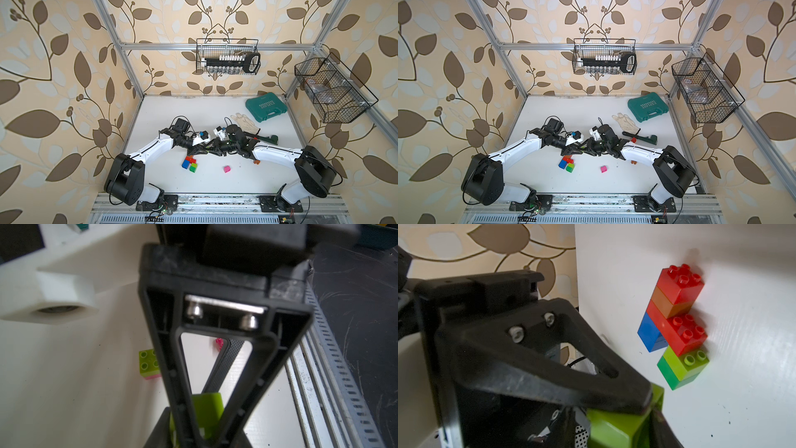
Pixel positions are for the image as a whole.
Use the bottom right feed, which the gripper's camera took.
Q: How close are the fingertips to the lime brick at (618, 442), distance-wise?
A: 0.013 meters away.
